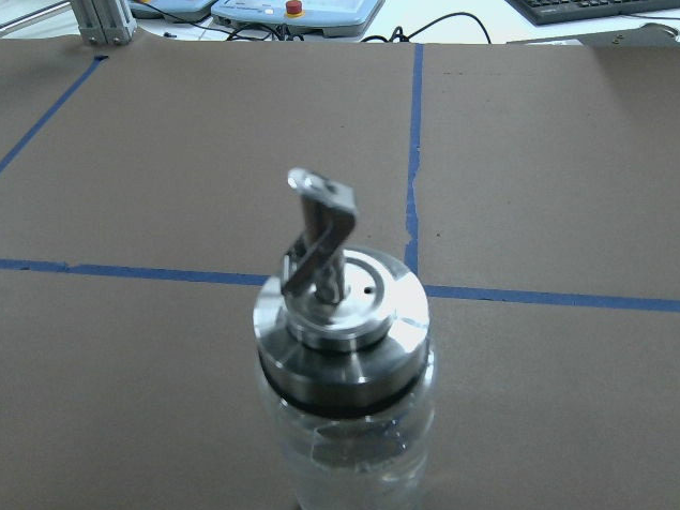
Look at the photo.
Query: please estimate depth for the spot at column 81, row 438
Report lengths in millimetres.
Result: 290
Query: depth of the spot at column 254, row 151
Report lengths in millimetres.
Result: 482
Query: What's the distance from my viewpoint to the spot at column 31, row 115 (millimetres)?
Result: 544
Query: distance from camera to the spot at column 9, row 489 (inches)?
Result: 10.7
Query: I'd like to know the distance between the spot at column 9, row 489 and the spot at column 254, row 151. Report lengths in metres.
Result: 0.327
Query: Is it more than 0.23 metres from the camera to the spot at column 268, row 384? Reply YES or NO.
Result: NO
